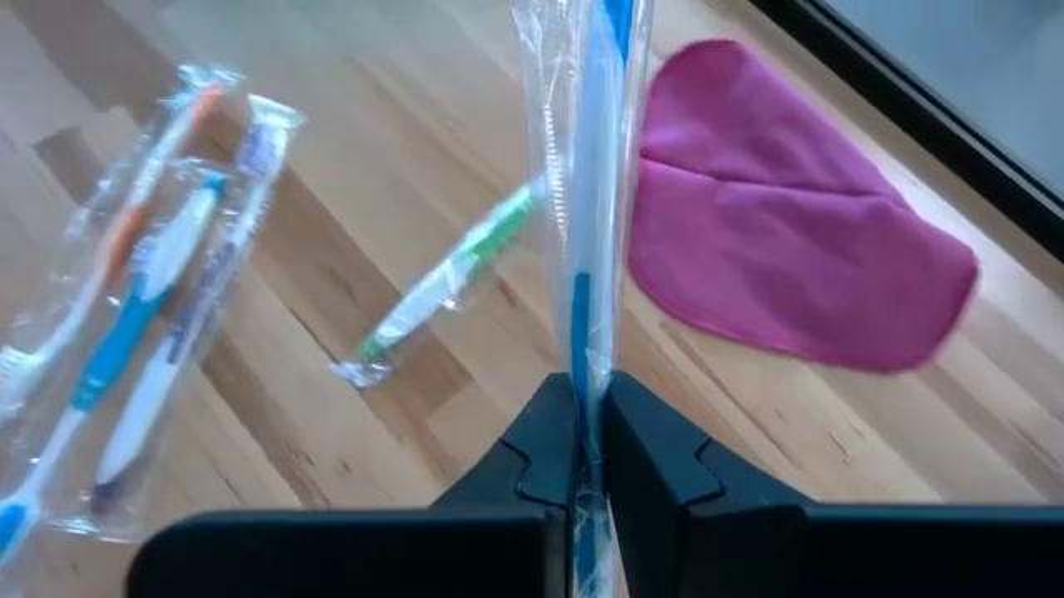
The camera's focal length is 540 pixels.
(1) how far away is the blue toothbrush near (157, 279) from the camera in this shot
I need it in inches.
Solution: 9.4 inches
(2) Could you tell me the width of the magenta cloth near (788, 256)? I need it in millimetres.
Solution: 200 millimetres
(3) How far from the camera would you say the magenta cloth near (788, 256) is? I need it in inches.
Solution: 11.6 inches
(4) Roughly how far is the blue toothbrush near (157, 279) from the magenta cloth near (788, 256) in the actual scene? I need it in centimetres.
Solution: 31.3 centimetres
